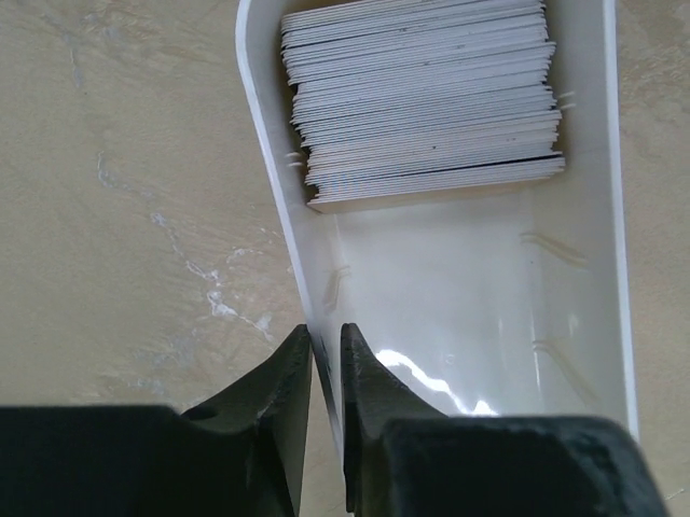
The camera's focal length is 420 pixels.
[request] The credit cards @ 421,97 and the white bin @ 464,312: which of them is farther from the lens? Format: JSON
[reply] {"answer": "white bin"}
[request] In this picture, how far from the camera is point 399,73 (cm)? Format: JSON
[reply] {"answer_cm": 13.9}
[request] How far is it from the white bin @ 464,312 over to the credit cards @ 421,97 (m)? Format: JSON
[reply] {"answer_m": 0.109}
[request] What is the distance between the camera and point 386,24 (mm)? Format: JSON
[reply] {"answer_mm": 136}
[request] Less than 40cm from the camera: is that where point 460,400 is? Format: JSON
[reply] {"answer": true}
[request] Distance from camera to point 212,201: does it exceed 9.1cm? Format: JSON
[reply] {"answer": true}
